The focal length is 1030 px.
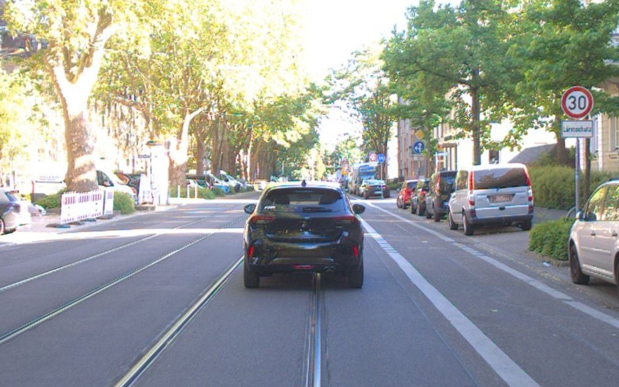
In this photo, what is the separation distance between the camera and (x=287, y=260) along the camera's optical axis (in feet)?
44.2

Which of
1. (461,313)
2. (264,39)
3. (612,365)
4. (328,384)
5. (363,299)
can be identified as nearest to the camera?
(328,384)

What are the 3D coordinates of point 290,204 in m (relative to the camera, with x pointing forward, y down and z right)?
(13.87, 0.15, -0.25)

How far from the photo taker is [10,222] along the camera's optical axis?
103 feet

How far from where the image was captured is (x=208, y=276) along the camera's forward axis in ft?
53.9

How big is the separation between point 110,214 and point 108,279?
28295 mm

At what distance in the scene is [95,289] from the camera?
14792 millimetres

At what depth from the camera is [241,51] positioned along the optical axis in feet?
242

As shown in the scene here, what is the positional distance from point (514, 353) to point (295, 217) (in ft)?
16.1

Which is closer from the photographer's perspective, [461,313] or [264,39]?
[461,313]

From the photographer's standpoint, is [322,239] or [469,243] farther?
[469,243]

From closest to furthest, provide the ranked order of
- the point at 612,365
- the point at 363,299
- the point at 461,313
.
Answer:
1. the point at 612,365
2. the point at 461,313
3. the point at 363,299

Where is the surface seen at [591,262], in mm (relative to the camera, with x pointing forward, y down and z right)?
(15504, 1004, 4296)

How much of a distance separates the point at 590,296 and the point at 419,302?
3.11m

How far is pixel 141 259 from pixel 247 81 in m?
55.4

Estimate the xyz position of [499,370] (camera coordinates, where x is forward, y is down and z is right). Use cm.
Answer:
(852, 140, 158)

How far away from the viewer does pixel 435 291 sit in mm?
14253

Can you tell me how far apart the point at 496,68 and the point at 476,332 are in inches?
965

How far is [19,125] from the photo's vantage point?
62757 mm

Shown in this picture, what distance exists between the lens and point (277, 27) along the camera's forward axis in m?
76.1

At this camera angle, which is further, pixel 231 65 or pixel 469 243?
pixel 231 65

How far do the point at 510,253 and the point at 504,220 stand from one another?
236 inches

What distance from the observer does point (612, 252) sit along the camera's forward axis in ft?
46.3
